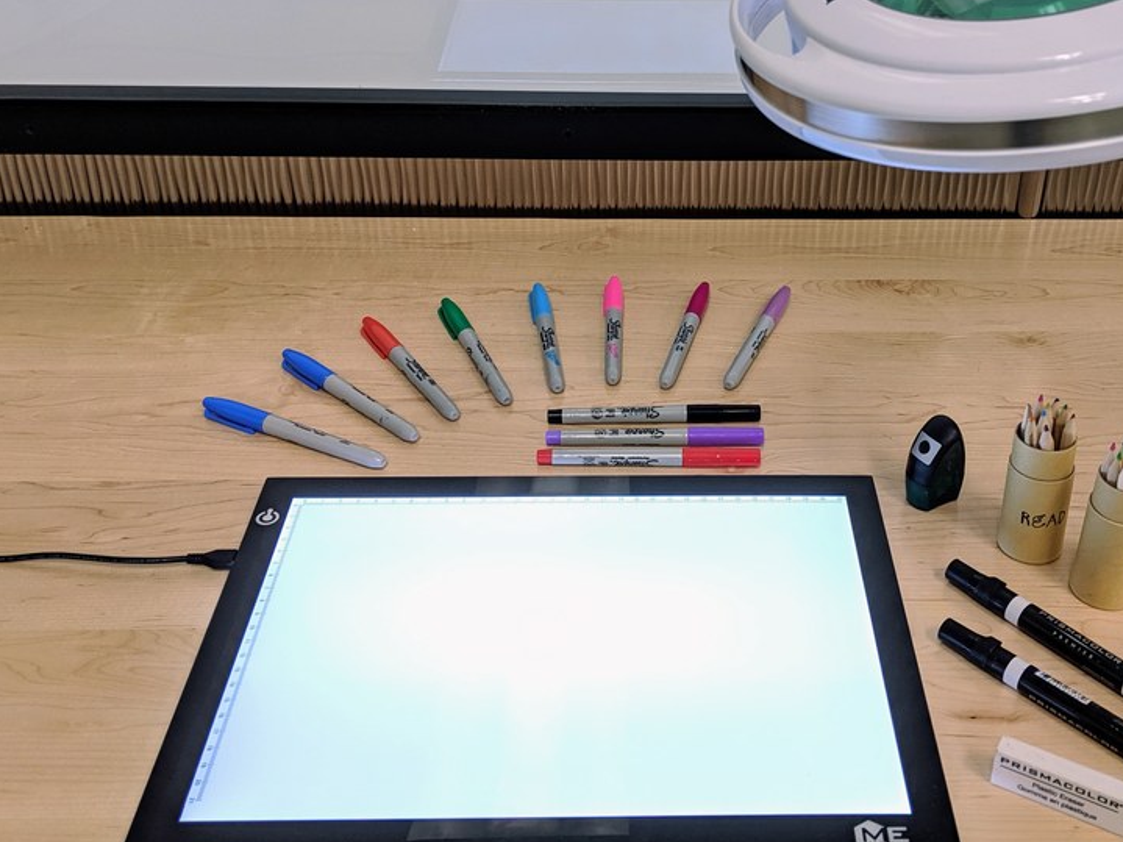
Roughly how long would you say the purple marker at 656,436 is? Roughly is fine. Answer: 13 cm
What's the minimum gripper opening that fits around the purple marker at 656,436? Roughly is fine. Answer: 1 cm
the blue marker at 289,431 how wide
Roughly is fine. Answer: 1 cm
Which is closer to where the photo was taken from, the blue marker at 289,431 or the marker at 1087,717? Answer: The marker
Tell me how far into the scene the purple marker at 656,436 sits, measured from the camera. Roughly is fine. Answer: 107 cm
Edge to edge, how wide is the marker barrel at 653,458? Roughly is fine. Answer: 1 cm
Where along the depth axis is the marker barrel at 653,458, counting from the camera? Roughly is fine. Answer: 105 cm
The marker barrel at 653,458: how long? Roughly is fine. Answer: 13 cm
